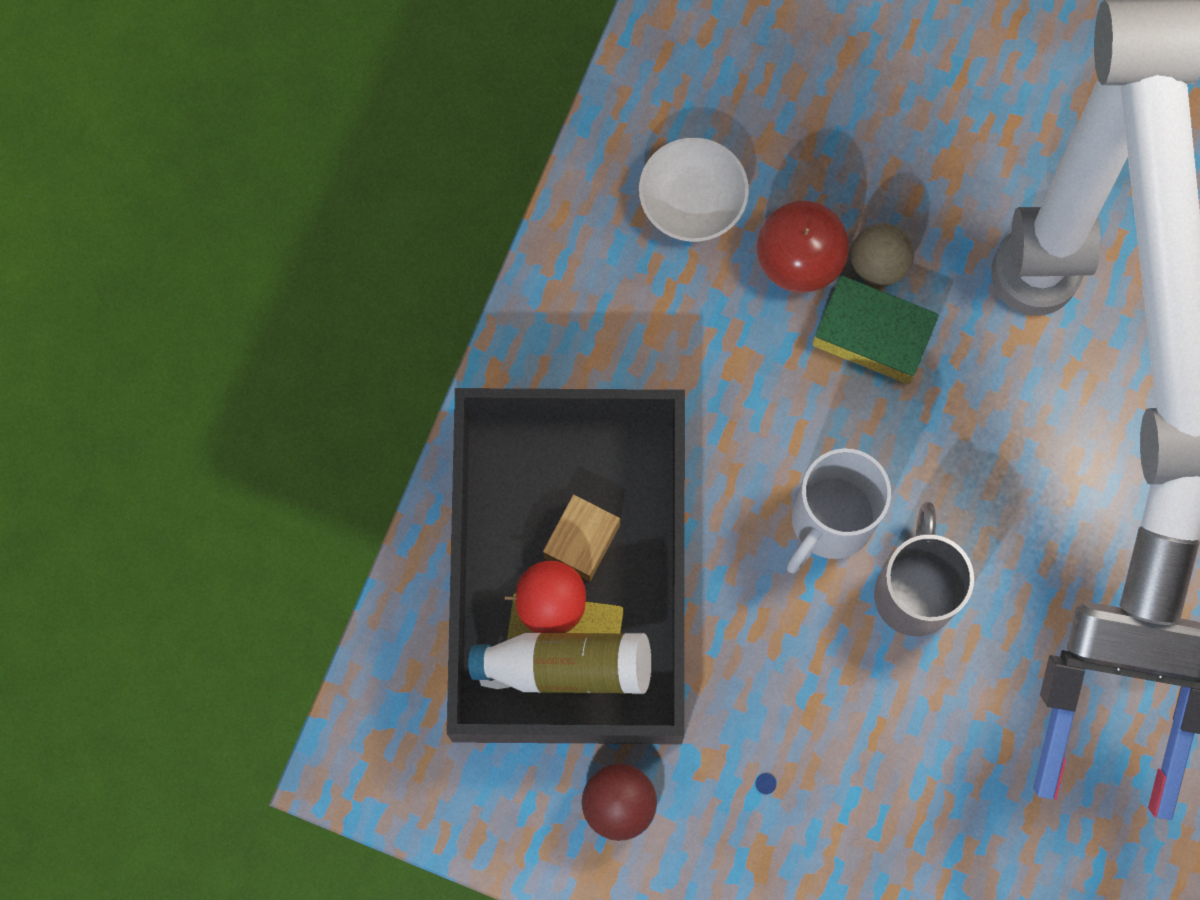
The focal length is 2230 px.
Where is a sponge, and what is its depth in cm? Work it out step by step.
Location: (875, 329)
Endpoints: (826, 310), (924, 349)
Size in pixels = √((924 - 826)² + (349 - 310)²) = 105 px
Actual size ≈ 9.4 cm
Distance = focal length · actual size / size in pixels = 2230 · 9.4 / 105 = 199.6 cm
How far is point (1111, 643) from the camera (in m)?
1.751
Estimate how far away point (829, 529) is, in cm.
187.2
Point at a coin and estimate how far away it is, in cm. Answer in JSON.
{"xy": [765, 783], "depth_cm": 193.4}
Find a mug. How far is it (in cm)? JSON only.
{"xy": [839, 504], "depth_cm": 198.6}
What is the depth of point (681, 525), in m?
1.910
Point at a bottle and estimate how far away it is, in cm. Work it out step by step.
Location: (567, 662)
Endpoints: (469, 662), (650, 662)
Size in pixels = 650 - 469 = 181 px
Actual size ≈ 15.4 cm
Distance = focal length · actual size / size in pixels = 2230 · 15.4 / 181 = 189.7 cm
